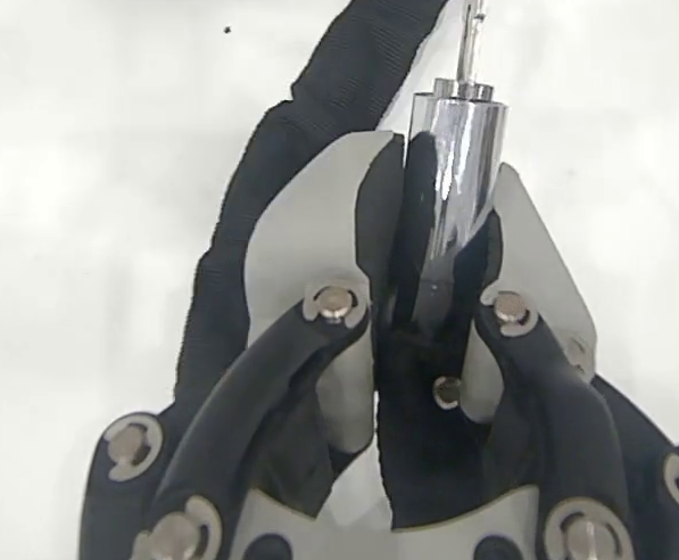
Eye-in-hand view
Query: What's the z-distance of the chrome lock cylinder at column 460, row 171 from the camera?
Result: 102 mm
Query: For the log: distance between the surface at column 43, row 291 and the chrome lock cylinder at column 460, row 171?
Result: 151 mm
Query: Give me the depth of the surface at column 87, row 155.
Result: 192 mm
Query: How far is it from the surface at column 87, row 155 over to the surface at column 203, row 169?
Result: 41 mm
Query: How far back from the lens is the surface at column 245, row 140?
Result: 192 mm
Query: Straight-line distance, the surface at column 304, row 195 to the surface at column 245, row 140?
Result: 102 mm
Query: What's the straight distance from the surface at column 159, row 324 over to the surface at column 226, row 88?
Result: 85 mm
Query: the depth at the surface at column 203, row 169?
Result: 192 mm
